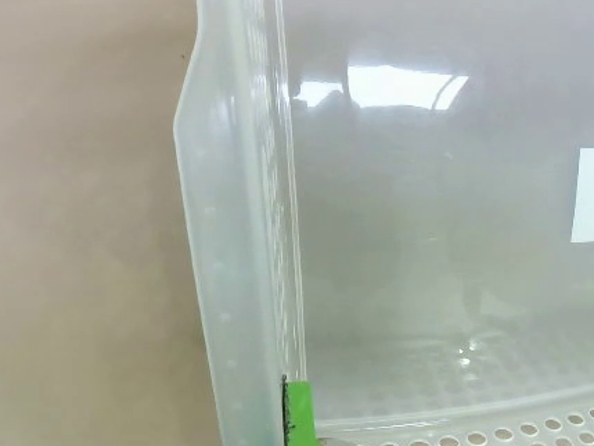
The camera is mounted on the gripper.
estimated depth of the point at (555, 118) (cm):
15.8
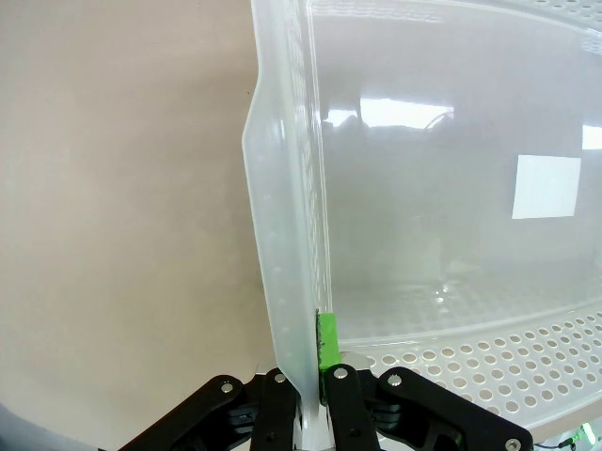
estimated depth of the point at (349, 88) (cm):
14.1
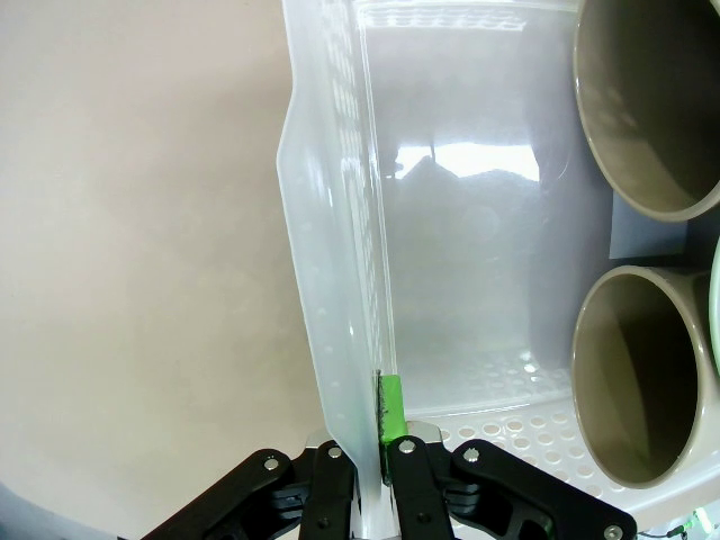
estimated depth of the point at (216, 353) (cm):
18.7
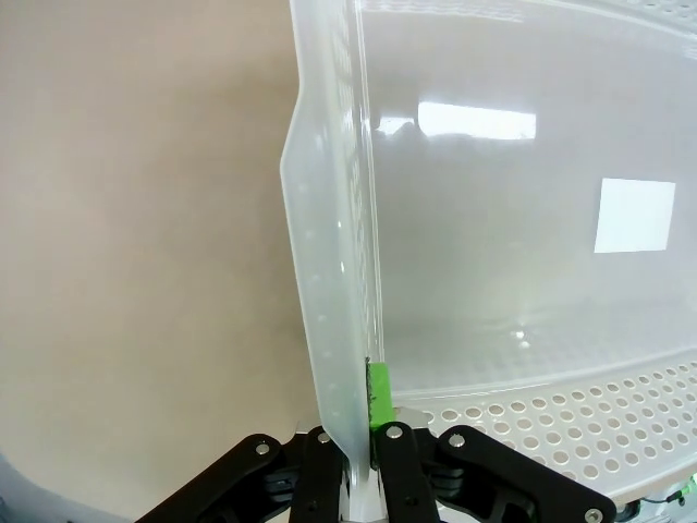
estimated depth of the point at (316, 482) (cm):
8.5
